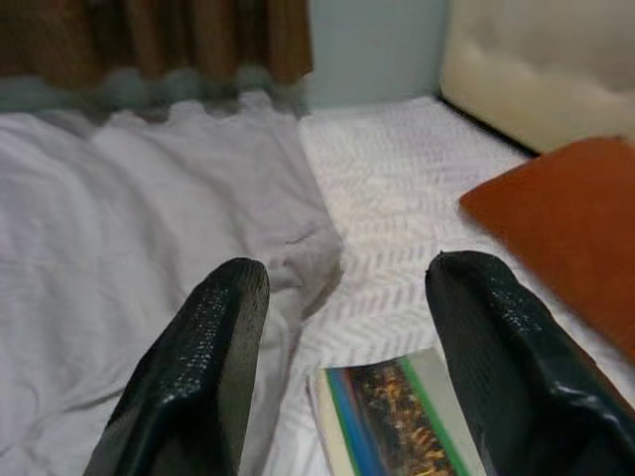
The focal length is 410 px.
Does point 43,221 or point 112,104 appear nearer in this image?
point 43,221

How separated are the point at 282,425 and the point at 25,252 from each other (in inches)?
16.16

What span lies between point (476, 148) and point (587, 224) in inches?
15.60

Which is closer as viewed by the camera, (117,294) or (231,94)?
(117,294)

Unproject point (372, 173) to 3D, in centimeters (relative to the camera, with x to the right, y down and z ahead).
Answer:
(9.2, -12.1, 72.7)

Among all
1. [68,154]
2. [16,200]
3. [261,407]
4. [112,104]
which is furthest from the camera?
[112,104]

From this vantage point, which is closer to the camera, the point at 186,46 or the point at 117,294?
the point at 117,294

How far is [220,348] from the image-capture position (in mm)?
65

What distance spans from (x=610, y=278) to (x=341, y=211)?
358 millimetres

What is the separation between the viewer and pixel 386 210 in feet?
2.072

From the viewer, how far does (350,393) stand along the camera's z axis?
373 mm

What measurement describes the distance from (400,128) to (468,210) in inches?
14.12

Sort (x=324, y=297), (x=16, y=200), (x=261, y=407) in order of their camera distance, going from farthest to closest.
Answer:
(x=16, y=200), (x=324, y=297), (x=261, y=407)

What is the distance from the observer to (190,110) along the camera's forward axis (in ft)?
2.811

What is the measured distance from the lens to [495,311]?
69 millimetres

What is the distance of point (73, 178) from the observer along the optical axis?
0.634 m

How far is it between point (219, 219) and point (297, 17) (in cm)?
48.2

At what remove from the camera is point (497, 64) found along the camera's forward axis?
798mm

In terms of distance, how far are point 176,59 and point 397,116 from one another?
0.495 m

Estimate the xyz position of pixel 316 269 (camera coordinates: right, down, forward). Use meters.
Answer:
(-0.007, 0.033, 0.444)

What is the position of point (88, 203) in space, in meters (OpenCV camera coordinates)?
(-0.346, -0.054, 0.586)

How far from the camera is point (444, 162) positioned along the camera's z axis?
2.487 ft

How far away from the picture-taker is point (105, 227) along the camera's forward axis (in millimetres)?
545
